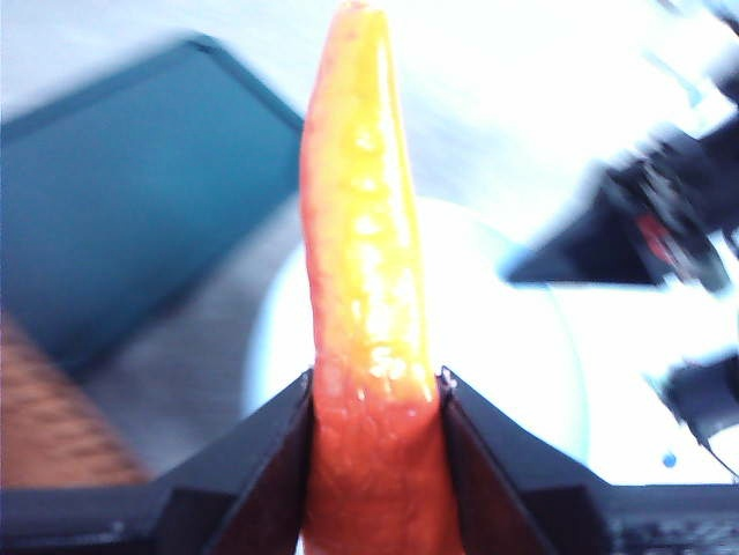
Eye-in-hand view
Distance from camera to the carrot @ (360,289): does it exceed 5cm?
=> yes
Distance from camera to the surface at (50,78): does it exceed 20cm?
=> yes
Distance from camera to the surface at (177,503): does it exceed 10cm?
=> no
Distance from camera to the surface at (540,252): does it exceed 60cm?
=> no
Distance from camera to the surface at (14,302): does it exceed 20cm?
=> yes
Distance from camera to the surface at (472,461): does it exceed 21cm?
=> no
